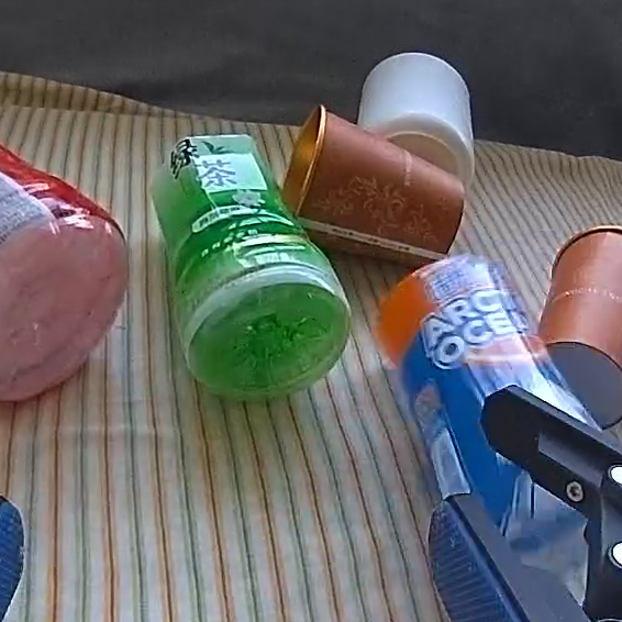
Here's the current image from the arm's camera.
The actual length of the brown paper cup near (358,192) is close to 0.093m.
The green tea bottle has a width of 0.059m.
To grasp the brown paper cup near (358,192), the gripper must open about 0.059m.
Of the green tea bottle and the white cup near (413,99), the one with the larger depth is the white cup.
